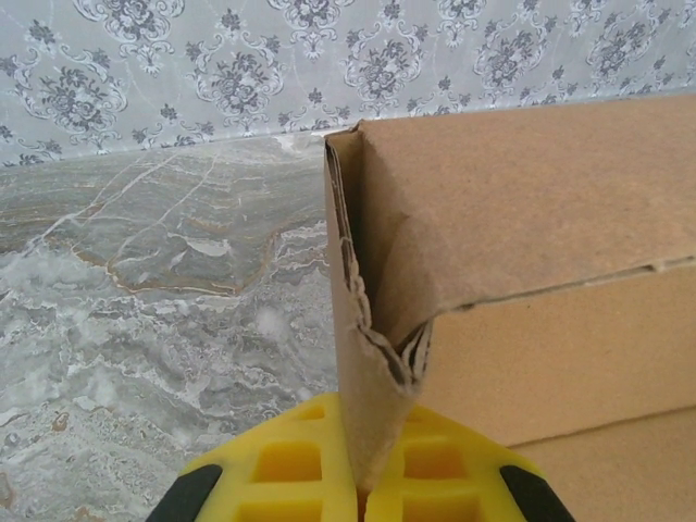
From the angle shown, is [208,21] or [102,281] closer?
[102,281]

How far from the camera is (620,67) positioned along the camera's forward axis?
1.346ft

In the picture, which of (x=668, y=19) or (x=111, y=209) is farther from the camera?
(x=668, y=19)

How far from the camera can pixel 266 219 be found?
0.29 metres

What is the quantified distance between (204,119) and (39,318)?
18.7 cm

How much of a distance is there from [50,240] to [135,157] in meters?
0.09

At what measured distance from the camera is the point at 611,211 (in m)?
0.07

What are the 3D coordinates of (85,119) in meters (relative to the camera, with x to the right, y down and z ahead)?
(-0.199, -0.106, 0.313)

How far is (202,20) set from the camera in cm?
28.2

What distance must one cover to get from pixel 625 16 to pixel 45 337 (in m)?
0.50

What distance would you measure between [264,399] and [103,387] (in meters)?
0.08

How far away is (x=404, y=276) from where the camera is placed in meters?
0.07

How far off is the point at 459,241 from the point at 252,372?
186 millimetres

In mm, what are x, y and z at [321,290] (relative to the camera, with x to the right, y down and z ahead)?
(-19, 18, 259)

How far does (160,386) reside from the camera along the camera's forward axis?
219 mm

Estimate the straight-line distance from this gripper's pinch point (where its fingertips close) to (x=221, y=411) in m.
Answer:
0.14

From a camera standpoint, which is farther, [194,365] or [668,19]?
[668,19]

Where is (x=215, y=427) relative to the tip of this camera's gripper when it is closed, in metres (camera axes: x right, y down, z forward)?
(-0.069, 0.047, 0.116)

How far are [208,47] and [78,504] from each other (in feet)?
0.92

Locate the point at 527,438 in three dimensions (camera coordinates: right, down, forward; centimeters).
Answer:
(7.6, 7.7, 18.3)

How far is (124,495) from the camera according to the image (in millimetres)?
190

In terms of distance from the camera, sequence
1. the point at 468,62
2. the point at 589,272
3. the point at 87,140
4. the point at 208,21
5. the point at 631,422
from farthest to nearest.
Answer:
the point at 468,62 → the point at 87,140 → the point at 208,21 → the point at 631,422 → the point at 589,272

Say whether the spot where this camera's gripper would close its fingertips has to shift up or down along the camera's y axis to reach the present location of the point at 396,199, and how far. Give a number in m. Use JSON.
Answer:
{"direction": "up", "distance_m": 0.046}

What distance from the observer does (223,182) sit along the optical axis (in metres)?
0.31

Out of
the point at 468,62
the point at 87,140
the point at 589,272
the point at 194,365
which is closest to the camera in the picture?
the point at 589,272

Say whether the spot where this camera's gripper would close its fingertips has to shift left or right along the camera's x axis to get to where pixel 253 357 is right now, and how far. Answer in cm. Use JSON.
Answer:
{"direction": "left", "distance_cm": 5.5}

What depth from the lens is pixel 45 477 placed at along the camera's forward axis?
19.2 centimetres
